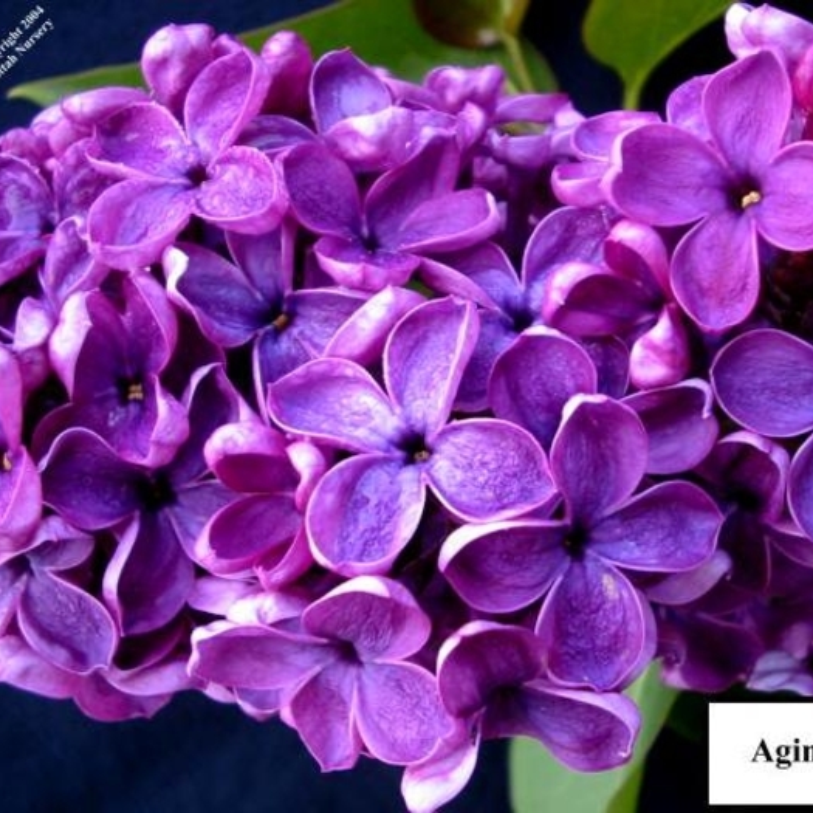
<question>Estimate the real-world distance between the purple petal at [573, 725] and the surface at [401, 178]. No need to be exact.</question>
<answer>about 5 centimeters</answer>
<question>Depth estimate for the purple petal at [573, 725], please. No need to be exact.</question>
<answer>about 19 centimeters</answer>
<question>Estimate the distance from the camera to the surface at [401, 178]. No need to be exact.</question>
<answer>about 20 centimeters</answer>
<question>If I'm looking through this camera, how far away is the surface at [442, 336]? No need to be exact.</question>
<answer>about 19 centimeters</answer>
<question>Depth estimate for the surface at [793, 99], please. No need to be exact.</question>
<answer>about 19 centimeters</answer>
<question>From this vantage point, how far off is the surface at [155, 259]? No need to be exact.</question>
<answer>about 19 centimeters</answer>
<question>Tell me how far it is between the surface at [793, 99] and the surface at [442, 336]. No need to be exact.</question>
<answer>about 3 centimeters</answer>
